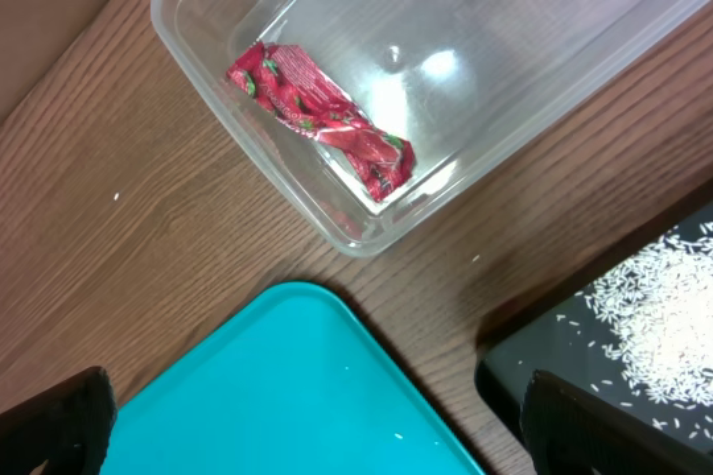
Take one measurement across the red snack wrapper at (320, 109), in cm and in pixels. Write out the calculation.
Actual span ≈ 13.3 cm
Endpoints: (248, 50), (405, 180)
Apparent span = √((405 − 248)² + (180 − 50)²) = 204 px
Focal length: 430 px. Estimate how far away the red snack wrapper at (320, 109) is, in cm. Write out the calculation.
Depth = focal length × actual span / apparent span = 430 × 13.3 / 204 = 28.0 cm
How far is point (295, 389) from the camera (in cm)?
35.1
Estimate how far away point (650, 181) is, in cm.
27.7
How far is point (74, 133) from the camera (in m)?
0.37
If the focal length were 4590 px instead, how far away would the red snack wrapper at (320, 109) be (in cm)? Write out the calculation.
Depth = focal length × actual span / apparent span = 4590 × 13.3 / 204 = 299.2 cm
